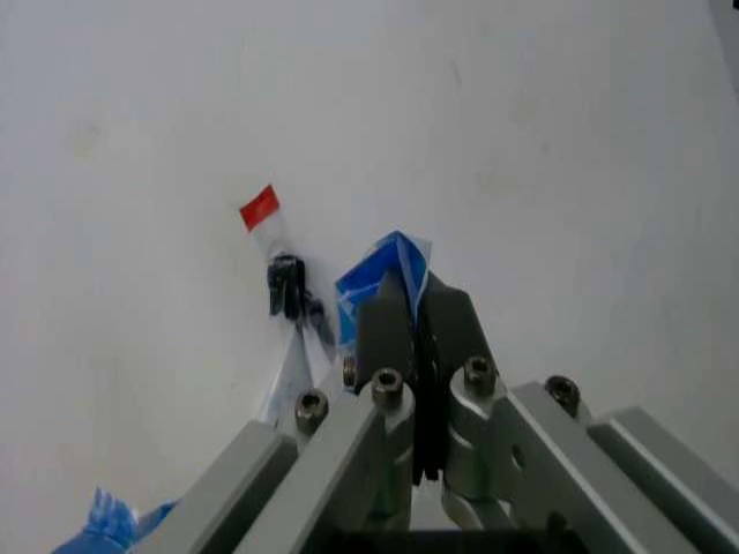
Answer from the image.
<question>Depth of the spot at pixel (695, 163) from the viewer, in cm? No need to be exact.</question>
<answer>Close to 40cm.</answer>
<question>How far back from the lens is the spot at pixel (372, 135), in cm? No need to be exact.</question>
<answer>Somewhere near 44cm.</answer>
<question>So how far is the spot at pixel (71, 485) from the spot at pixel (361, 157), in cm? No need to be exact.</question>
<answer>Somewhere around 57cm.</answer>
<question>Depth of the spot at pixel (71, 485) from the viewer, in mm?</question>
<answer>That's 563mm.</answer>
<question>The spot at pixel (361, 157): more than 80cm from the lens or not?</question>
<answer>no</answer>
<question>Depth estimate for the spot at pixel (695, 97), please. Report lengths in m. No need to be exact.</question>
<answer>The camera is 0.39m from the spot at pixel (695, 97).</answer>
